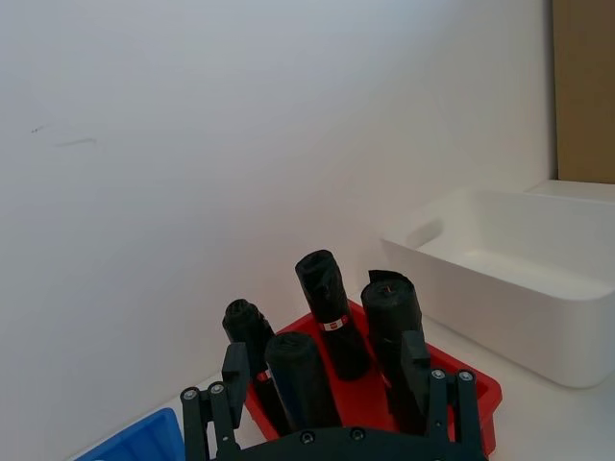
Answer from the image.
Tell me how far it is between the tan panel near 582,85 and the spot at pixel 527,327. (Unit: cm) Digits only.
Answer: 59.1
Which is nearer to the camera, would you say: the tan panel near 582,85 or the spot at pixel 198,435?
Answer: spot at pixel 198,435
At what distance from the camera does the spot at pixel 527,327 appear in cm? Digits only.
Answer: 36.3
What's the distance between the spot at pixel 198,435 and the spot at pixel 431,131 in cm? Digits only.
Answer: 62.0
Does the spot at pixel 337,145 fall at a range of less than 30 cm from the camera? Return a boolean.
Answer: False
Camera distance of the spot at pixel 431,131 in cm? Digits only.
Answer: 65.5
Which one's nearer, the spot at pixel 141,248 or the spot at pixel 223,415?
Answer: spot at pixel 223,415
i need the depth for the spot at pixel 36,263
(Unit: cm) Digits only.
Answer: 41.4
